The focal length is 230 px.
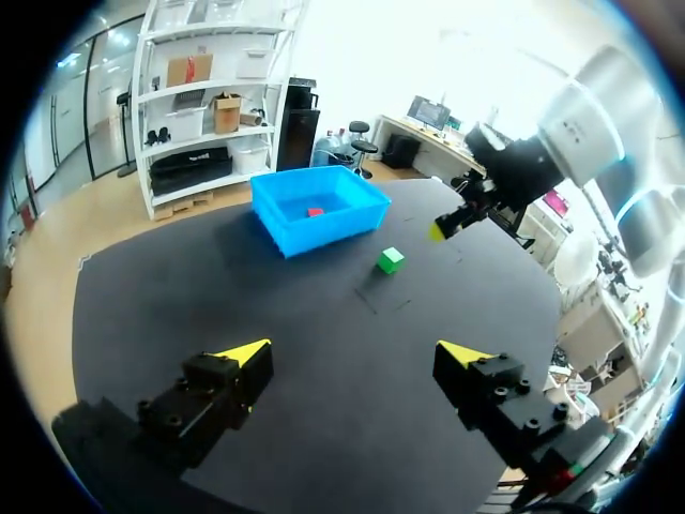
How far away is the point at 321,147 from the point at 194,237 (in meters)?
2.08

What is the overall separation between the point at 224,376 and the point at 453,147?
8.899 feet

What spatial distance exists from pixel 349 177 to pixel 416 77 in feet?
9.80

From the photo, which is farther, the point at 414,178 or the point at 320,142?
the point at 414,178

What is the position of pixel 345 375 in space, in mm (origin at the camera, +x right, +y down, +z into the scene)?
(-9, 134, 243)

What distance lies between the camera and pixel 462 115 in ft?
7.97

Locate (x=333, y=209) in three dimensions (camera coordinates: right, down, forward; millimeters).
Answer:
(-41, -114, 477)

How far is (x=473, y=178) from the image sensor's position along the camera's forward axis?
2.05 metres

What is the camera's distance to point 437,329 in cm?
32.3

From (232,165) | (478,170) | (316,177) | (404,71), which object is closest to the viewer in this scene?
(316,177)

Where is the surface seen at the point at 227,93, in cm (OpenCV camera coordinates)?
(-86.4, -116.1, 104.7)

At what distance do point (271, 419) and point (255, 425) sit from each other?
20mm

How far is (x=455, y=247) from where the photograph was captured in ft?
1.66

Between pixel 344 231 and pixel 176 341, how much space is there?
0.33m

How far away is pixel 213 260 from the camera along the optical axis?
0.31m

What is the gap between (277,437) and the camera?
0.567 ft

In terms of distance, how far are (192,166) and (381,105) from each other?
7.323ft

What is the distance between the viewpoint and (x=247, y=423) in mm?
174

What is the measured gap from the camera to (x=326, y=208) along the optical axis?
0.48 metres

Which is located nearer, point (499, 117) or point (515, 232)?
point (515, 232)

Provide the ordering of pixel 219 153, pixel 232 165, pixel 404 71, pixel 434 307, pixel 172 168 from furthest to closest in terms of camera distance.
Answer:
pixel 404 71 > pixel 232 165 > pixel 219 153 > pixel 172 168 > pixel 434 307

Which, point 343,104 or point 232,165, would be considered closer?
point 232,165

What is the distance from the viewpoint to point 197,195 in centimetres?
143.9
